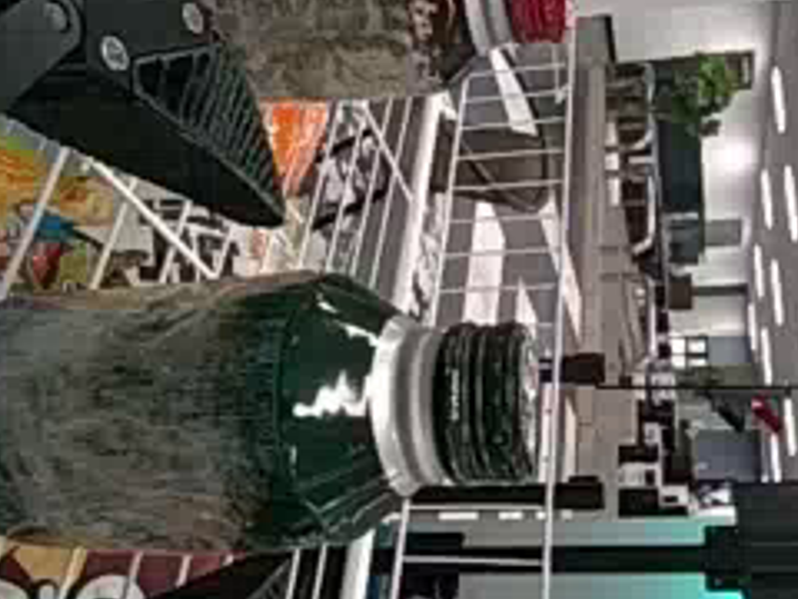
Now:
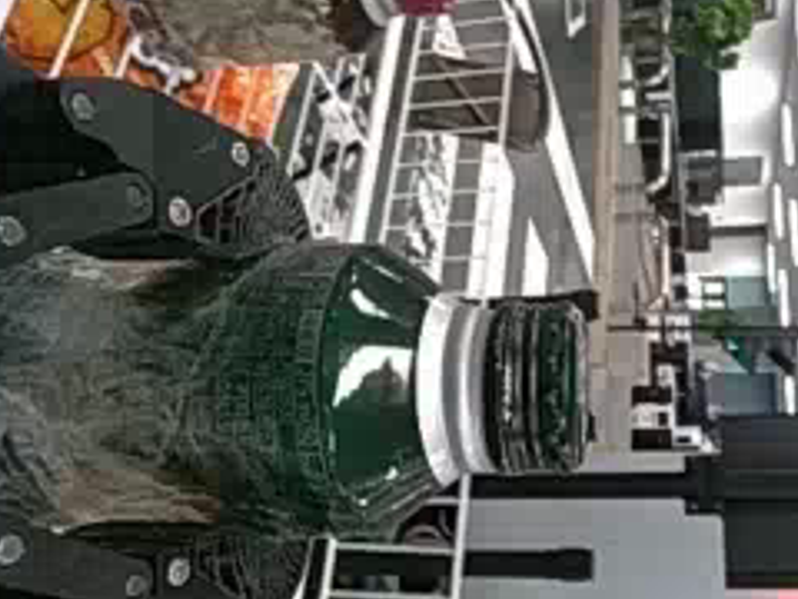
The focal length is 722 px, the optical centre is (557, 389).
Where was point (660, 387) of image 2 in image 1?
[646, 446]
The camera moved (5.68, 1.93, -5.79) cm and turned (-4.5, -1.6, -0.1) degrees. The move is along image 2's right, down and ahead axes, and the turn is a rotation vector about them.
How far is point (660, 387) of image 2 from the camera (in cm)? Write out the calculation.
Same point in image 1: (646, 446)
Lens distortion: small
With the camera's turn undone = (646, 446) rotated by (4.5, 1.6, 0.1) degrees = (666, 389)
Disparity in x = 666 − 660 = 6 px, too small to triangulate
Depth ≈ 737.2 cm
